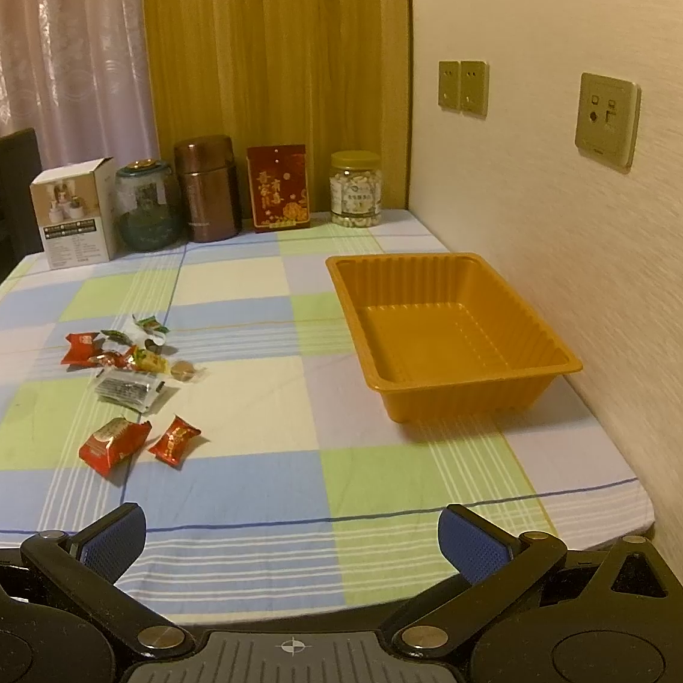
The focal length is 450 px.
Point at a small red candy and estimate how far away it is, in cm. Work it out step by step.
Position in the image: (175, 439)
Endpoints: (161, 461), (187, 422)
Size in the image = sqrt((187 - 161)^2 + (461 - 422)^2) = 47 px
Actual size ≈ 4.3 cm
Depth = focal length * actual size / size in the image = 450 * 4.3 / 47 = 41.2 cm
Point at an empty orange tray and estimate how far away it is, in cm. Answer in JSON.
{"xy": [450, 339], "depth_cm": 51.8}
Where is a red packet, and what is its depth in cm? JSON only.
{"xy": [113, 444], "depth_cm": 38.0}
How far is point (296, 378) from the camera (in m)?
0.477
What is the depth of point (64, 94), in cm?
124.1
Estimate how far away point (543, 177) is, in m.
0.425
